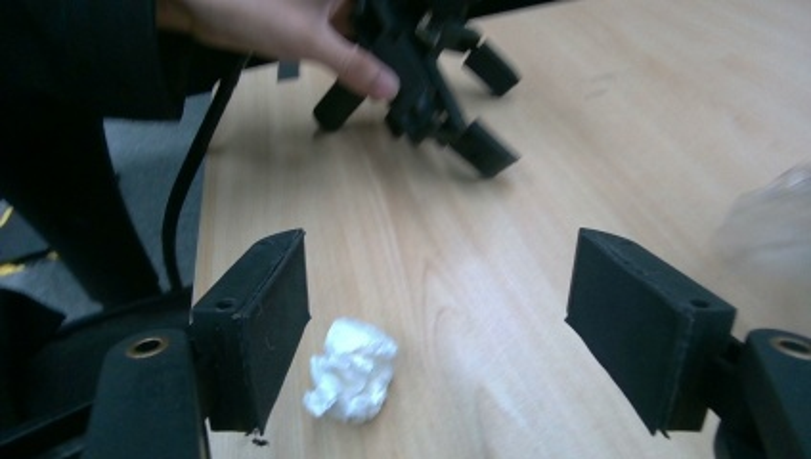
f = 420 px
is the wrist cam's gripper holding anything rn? No, its jaws are open with nothing gripped between them.
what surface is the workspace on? Light wood-grain tabletop
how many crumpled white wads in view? There is one crumpled white wad.
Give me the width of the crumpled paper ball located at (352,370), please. approx. 3.4 cm
